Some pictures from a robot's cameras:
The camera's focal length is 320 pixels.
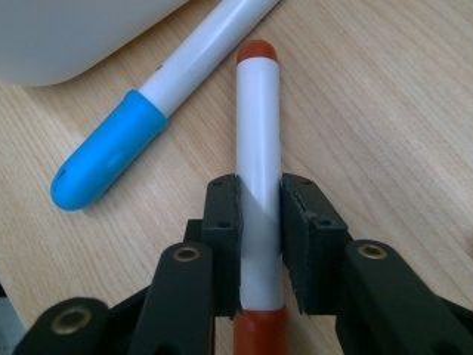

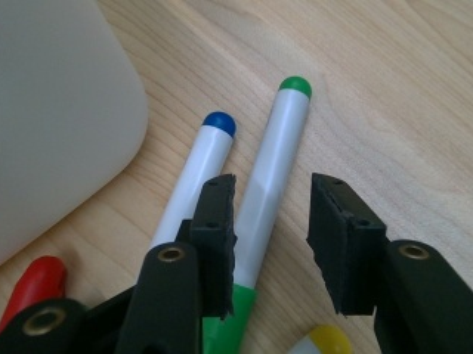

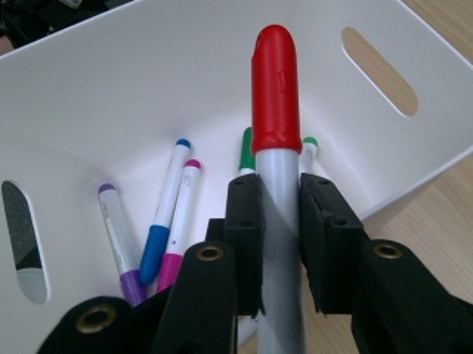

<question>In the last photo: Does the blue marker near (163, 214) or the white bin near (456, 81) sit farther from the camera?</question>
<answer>blue marker</answer>
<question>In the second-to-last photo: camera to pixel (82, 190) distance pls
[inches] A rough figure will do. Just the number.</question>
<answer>5</answer>
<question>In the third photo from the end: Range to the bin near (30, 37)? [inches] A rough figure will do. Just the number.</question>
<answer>4</answer>
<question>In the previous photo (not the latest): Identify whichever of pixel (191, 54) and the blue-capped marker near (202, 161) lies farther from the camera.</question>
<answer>pixel (191, 54)</answer>
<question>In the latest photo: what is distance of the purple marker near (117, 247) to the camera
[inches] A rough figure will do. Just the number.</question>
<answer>11</answer>
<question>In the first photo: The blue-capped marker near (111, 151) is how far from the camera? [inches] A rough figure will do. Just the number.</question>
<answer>4</answer>
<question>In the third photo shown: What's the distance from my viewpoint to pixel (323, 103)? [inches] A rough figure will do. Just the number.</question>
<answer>12</answer>
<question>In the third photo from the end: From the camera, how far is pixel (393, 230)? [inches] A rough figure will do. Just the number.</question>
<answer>4</answer>
